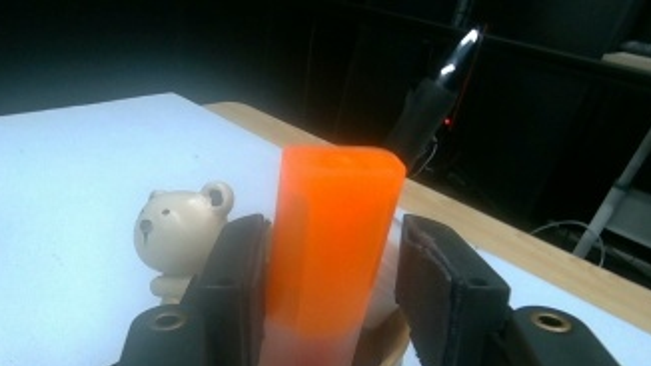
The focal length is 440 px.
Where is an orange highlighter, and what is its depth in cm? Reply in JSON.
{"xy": [338, 181], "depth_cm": 7.3}
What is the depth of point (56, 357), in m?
0.192
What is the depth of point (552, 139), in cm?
137.2
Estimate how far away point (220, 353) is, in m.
0.073
